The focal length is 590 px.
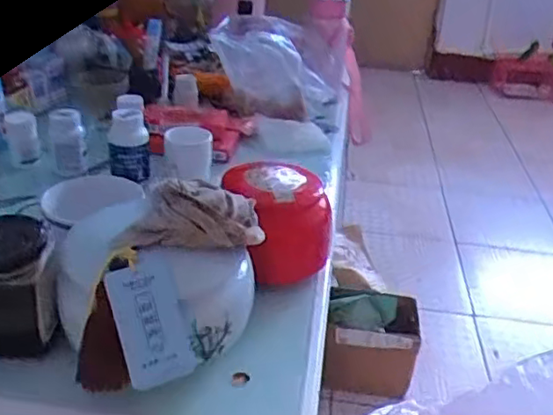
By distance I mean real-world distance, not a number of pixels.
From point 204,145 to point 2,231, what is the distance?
1.055 feet

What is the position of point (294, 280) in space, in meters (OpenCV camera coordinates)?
(0.020, 0.080, 0.645)

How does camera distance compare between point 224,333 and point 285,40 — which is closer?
point 224,333

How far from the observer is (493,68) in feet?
7.502

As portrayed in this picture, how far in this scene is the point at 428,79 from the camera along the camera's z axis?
2.256 m

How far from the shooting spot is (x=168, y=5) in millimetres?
1228

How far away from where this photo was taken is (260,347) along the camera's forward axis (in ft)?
1.822

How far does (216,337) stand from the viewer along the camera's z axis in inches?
19.60

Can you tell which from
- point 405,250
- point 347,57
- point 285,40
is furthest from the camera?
point 405,250

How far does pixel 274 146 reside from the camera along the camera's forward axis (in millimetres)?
930

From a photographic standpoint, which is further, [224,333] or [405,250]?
[405,250]

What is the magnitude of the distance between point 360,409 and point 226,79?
2.023ft

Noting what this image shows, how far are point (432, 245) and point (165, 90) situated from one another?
0.759 meters

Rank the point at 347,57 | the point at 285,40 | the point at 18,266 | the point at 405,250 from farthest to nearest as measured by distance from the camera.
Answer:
the point at 405,250 > the point at 347,57 > the point at 285,40 > the point at 18,266

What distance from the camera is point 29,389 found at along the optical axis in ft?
1.611

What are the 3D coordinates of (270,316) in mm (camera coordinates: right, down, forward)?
(-6, 107, 574)

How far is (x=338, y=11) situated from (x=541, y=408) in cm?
76.8

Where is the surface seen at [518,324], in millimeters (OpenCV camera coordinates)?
(511, 248, 1258)

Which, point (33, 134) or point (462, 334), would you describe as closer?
point (33, 134)

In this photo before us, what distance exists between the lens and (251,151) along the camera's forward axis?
2.972 ft

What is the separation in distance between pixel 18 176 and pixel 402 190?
112.7 cm

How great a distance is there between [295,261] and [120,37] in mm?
583

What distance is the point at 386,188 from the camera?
1.654 meters
